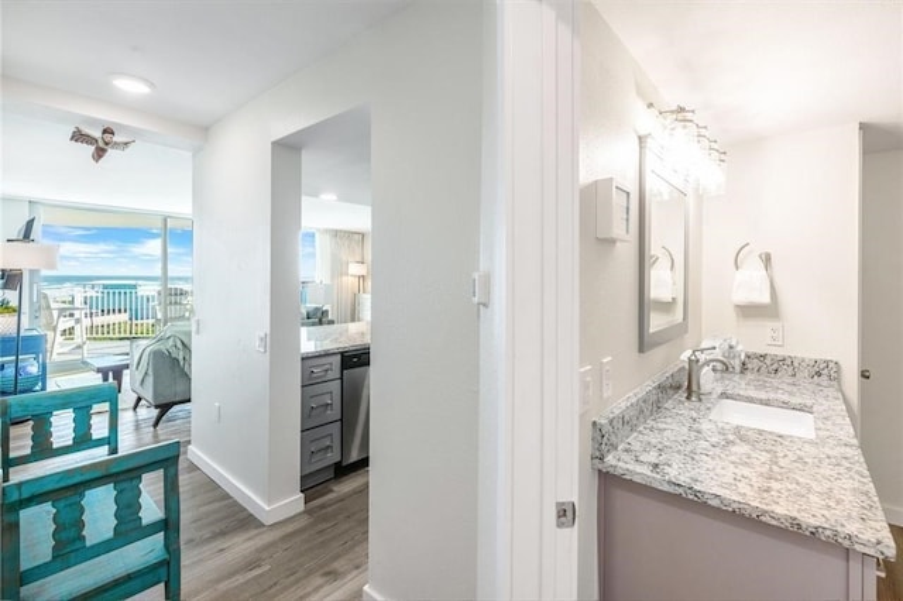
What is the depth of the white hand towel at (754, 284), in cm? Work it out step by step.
Endpoints: (731, 287), (771, 287)
Actual size ≈ 21.3 cm
Apparent size = 771 − 731 = 40 px
Focal length ≈ 420 px
Depth = focal length × actual size / apparent size = 420 × 21.3 / 40 = 223.7 cm
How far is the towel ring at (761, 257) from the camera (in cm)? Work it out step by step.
Endpoints: (733, 259), (771, 258)
Actual size ≈ 20.9 cm
Apparent size = √((771 − 733)² + (259 − 258)²) = 38 px
Depth = focal length × actual size / apparent size = 420 × 20.9 / 38 = 231.0 cm
